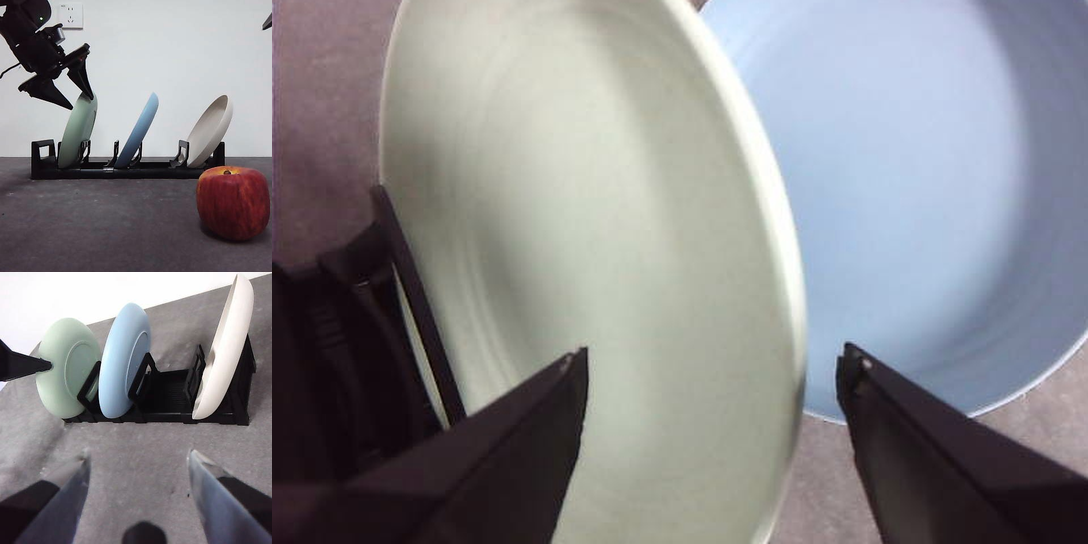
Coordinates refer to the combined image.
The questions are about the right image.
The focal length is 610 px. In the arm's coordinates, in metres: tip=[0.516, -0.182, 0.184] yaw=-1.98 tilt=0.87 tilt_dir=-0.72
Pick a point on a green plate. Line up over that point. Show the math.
Green plate: at (571, 187)
Going straight down, the gripper lands at: (672, 399)
Offset right in the image: about -0.031 m
Offset up in the image: about 0.064 m
Image right, in the arm's axes = (cos(yaw), sin(yaw)) = (cos(-1.98), sin(-1.98)) = (-0.398, -0.917)
Image up, in the arm's axes = (-sin(yaw), cos(yaw)) = (0.917, -0.398)
Move = offset right * image right + offset up * image up = -0.031 * (-0.398, -0.917) + 0.064 * (0.917, -0.398) = (0.071, 0.003) m
Target = tip + move = (0.516, -0.182) + (0.071, 0.003) = (0.587, -0.179) m
Length of the move = sqrt(0.071^2 + 0.003^2) = 0.071 m
Already lined up (within 0.02 m)? 0.071 >= 0.02, so no
